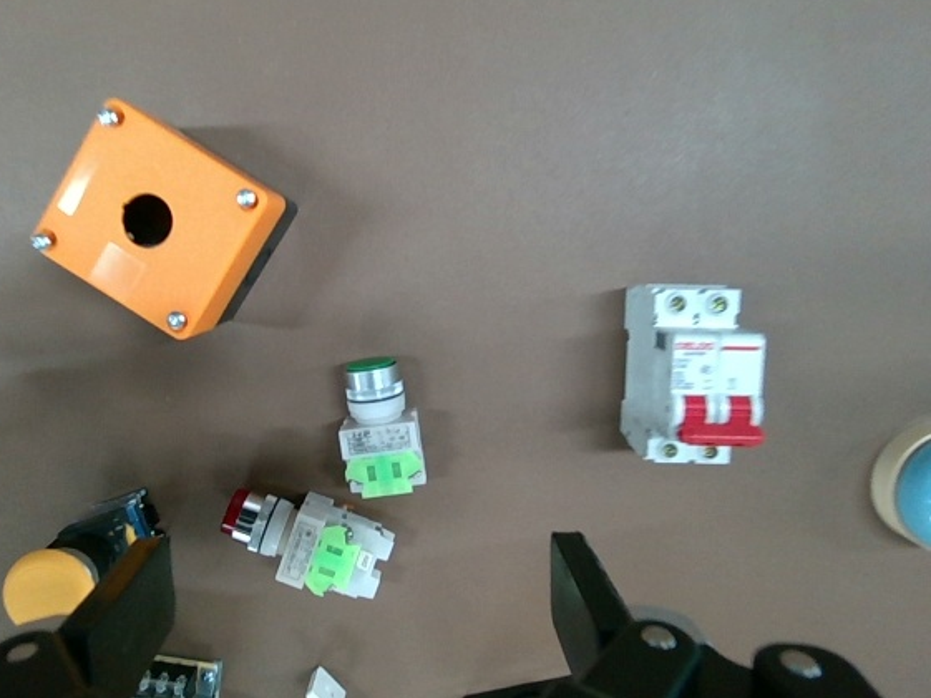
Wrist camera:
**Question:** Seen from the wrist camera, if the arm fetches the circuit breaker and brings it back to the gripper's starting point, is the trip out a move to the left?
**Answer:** No

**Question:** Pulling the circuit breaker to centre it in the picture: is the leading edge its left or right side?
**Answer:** Left

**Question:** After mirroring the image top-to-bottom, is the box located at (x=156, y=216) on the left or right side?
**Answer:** Left

